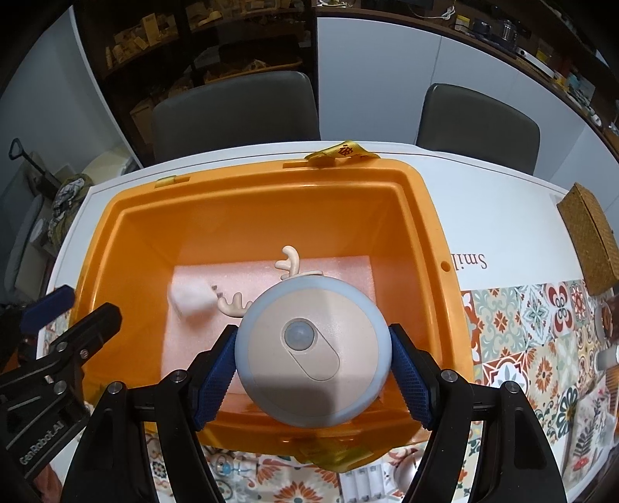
does pixel (135, 181) sit closer to the lens than pixel (367, 436) does
Answer:
no
Give me the range from the camera to pixel (422, 353).
Answer:
8.7 centimeters
Compute the depth of pixel (239, 447) in camera coordinates.
Answer:
9.1 centimeters
